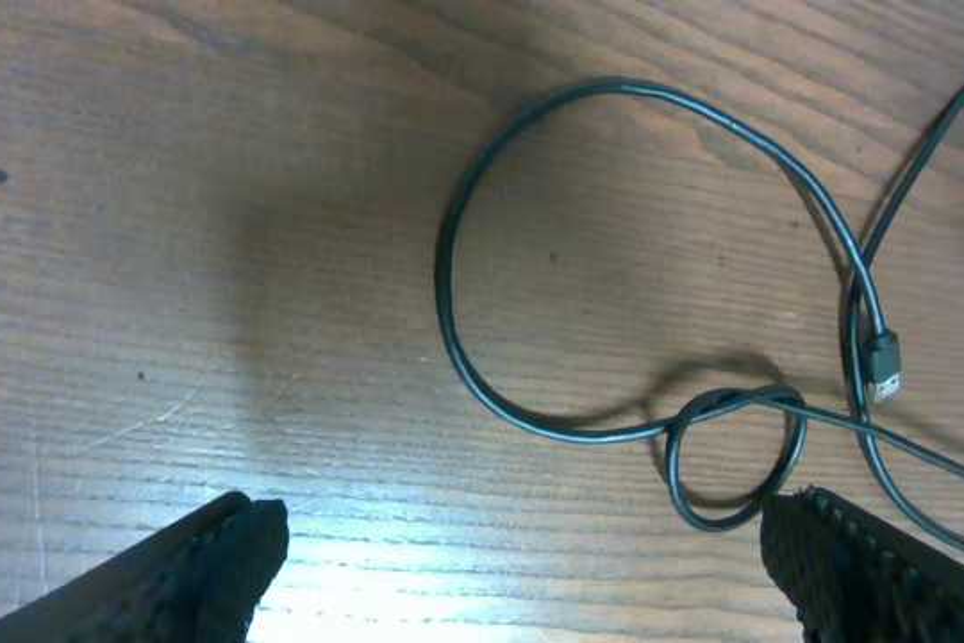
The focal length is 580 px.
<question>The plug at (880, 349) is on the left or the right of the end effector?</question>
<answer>Right</answer>
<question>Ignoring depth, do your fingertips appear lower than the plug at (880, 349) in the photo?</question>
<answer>Yes</answer>
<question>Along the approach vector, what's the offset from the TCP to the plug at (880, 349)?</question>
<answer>Approximately 5.1 in</answer>
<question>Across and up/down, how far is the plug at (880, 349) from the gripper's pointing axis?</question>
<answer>Right: 5.5 in, down: 1.5 in</answer>
